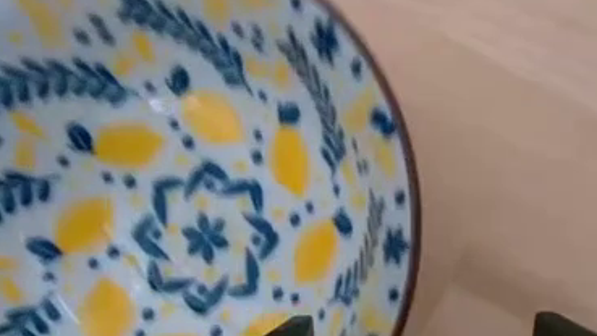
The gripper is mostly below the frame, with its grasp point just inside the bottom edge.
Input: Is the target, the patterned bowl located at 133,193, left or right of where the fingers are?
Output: Hmm, left.
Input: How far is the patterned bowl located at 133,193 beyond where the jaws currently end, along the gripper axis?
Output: The patterned bowl located at 133,193 is 5.0 cm ahead.
